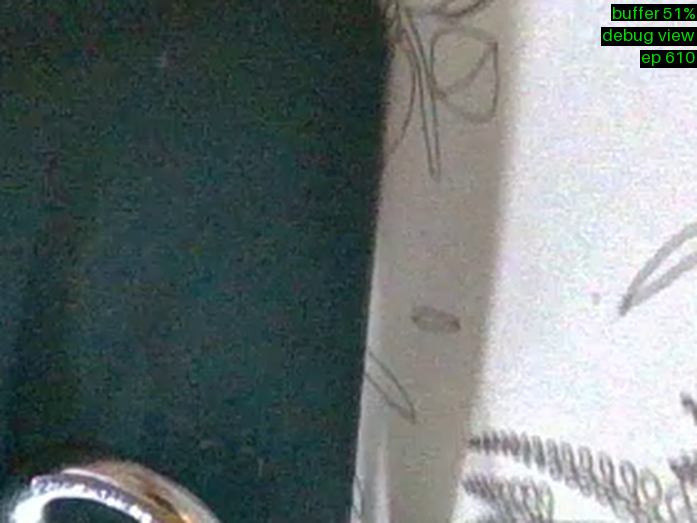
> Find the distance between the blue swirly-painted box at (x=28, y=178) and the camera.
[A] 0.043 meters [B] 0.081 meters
[B] 0.081 meters
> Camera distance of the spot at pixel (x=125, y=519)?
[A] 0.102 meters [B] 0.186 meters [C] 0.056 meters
[A] 0.102 meters
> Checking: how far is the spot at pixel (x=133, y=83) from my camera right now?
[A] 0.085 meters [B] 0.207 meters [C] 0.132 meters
[A] 0.085 meters
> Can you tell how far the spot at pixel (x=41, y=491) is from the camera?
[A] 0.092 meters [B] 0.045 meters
[A] 0.092 meters
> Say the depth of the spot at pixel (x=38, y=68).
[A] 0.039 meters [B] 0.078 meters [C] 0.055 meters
[B] 0.078 meters
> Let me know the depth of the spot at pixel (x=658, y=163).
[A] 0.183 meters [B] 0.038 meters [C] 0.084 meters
[C] 0.084 meters
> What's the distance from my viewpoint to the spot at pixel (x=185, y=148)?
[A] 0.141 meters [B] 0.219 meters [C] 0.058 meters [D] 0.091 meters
[D] 0.091 meters
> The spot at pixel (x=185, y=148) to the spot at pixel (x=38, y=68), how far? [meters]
0.017 meters.
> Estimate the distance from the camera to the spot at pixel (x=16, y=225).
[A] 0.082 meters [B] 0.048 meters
[A] 0.082 meters
